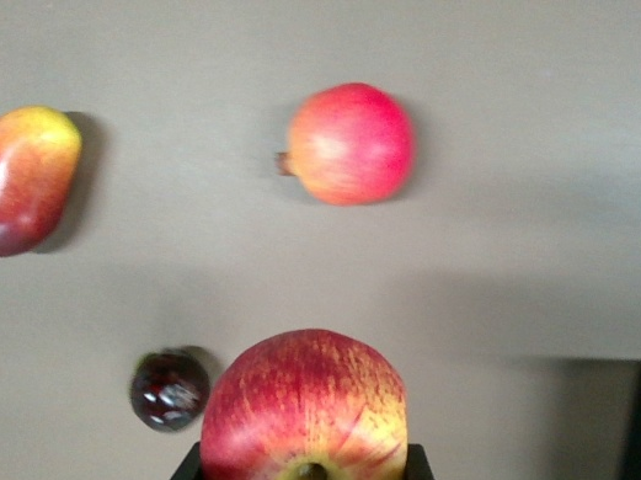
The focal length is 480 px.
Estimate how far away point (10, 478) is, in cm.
45.1
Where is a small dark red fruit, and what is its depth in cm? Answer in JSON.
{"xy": [167, 389], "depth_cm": 35.3}
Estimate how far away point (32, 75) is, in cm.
35.6
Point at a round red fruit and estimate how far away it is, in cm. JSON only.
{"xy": [348, 144], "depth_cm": 27.4}
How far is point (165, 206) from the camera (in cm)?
36.8
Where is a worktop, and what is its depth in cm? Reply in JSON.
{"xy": [555, 184], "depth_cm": 33.0}
